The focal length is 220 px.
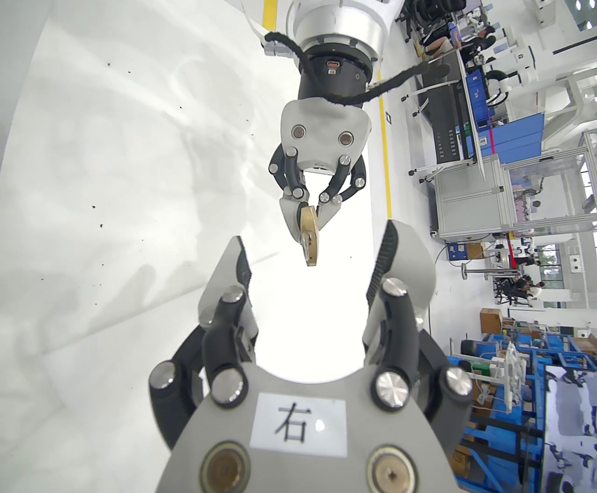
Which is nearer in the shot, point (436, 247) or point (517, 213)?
point (517, 213)

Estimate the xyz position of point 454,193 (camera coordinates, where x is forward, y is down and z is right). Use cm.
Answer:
(297.0, -56.3, 203.5)

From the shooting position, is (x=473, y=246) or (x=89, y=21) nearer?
(x=89, y=21)

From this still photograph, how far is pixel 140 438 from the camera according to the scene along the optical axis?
20.9 centimetres

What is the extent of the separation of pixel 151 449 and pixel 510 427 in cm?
253.1

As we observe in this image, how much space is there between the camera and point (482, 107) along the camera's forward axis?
2.362 meters

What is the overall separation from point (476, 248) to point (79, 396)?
167.40 inches

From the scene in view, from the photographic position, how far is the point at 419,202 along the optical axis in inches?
116.65

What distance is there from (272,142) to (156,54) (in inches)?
7.68

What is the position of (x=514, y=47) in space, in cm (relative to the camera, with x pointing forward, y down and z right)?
(287.8, -271.6, 304.8)

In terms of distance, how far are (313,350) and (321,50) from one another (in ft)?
1.339

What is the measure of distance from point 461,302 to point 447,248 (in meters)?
1.092

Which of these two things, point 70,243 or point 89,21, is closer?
point 70,243

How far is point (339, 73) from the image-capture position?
0.168m

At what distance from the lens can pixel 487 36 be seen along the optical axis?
122.09 inches

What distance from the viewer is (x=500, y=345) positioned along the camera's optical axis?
12.434 feet

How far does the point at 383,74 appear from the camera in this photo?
269.7cm

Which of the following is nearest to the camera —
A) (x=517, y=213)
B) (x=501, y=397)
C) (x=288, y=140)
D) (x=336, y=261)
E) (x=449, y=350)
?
(x=288, y=140)

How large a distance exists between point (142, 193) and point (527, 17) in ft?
25.466

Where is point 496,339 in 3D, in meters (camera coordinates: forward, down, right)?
(4.868, 2.422, 4.428)

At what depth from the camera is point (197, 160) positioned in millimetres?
291

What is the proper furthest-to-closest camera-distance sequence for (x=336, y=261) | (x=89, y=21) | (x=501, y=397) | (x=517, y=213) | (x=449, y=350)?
(x=449, y=350) > (x=517, y=213) > (x=501, y=397) > (x=336, y=261) > (x=89, y=21)

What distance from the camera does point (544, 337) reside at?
15.637 feet
